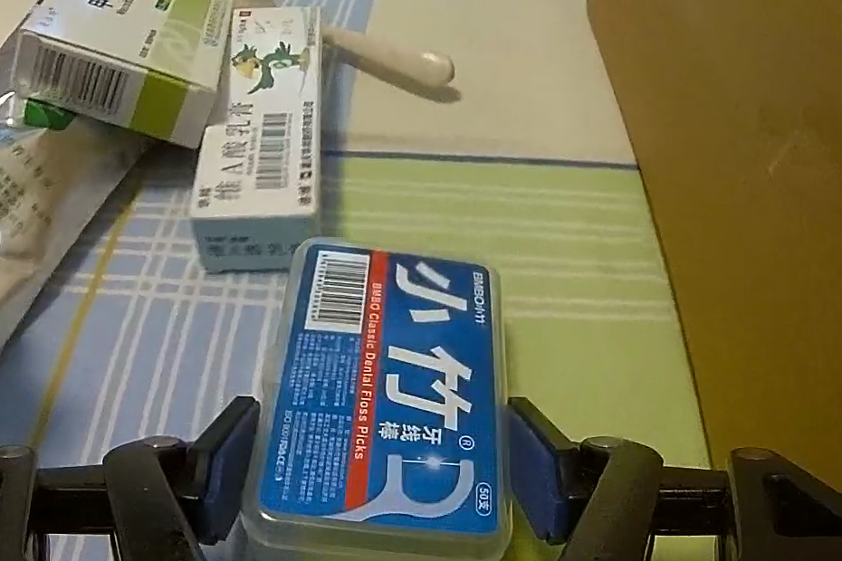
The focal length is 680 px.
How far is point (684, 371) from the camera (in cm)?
19.0
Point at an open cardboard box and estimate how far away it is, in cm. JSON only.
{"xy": [836, 167], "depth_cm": 11.3}
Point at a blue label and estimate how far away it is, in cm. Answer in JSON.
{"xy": [383, 375], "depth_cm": 13.1}
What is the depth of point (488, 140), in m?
0.262
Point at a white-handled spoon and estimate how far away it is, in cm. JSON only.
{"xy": [392, 59], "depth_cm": 27.8}
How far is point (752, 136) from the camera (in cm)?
15.2
